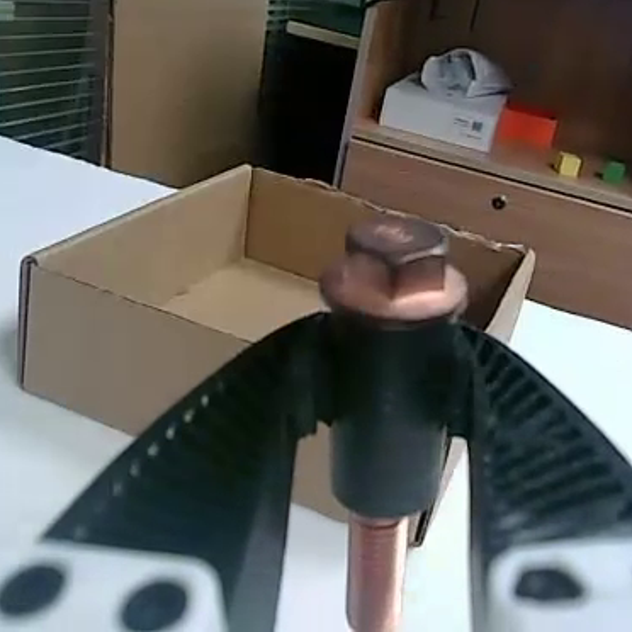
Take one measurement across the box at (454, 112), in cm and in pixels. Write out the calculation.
Real span ≈ 18.7 cm
Edge pixels: (384, 95), (496, 123)
Span in the image = √((496 − 384)² + (123 − 95)²) = 115 px
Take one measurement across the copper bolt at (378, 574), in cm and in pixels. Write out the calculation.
Real span ≈ 1.0 cm
Edge pixels: (349, 573), (403, 575)
Span in the image = √((403 − 349)² + (575 − 573)²) = 54 px
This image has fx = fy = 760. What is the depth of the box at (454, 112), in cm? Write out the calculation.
Distance = focal length × real span / span in the image = 760 × 18.7 / 115 = 123.6 cm
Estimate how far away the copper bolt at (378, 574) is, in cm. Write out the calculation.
Distance = focal length × real span / span in the image = 760 × 1.0 / 54 = 14.1 cm
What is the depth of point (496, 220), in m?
1.177
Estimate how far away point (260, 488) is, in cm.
9.1
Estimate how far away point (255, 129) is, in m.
1.565
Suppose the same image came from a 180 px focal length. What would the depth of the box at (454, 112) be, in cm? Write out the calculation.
Distance = focal length × real span / span in the image = 180 × 18.7 / 115 = 29.3 cm
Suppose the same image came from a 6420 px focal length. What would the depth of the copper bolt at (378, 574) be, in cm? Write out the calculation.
Distance = focal length × real span / span in the image = 6420 × 1.0 / 54 = 118.9 cm
